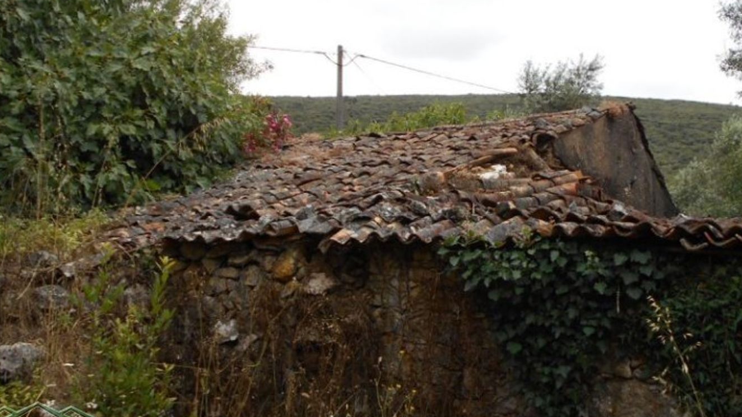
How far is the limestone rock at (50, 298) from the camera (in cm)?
626.6
